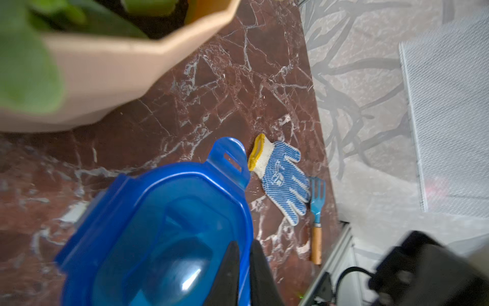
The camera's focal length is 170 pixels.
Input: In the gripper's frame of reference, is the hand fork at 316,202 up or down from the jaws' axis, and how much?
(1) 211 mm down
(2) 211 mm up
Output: (1) 211 mm down
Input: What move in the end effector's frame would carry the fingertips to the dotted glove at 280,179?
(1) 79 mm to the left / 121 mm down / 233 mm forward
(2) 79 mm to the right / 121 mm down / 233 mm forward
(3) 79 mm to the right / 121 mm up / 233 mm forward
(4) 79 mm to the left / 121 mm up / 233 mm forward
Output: (2) 79 mm to the right / 121 mm down / 233 mm forward
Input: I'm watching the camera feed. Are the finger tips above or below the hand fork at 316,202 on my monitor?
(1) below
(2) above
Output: (1) below
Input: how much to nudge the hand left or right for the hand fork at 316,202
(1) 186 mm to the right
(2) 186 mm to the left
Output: (1) 186 mm to the right
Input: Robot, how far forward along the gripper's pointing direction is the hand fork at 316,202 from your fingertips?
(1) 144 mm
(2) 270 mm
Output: (2) 270 mm
